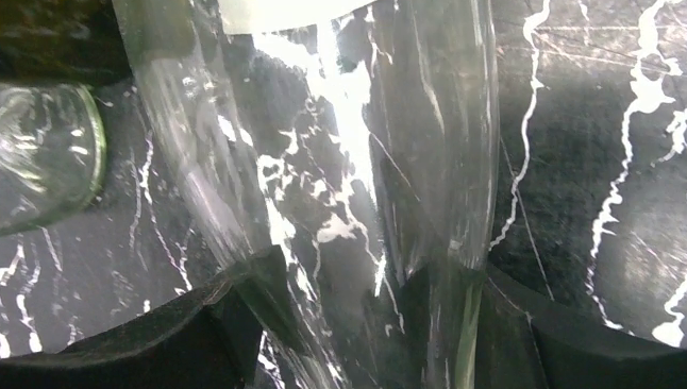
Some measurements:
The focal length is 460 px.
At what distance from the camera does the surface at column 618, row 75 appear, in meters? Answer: 0.122 meters.
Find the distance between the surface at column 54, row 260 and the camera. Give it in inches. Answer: 9.9 inches from the camera.
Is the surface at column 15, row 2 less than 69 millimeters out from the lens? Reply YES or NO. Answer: NO
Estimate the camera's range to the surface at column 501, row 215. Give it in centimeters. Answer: Estimated at 14.3 centimeters.
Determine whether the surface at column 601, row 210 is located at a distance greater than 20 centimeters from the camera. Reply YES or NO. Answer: NO
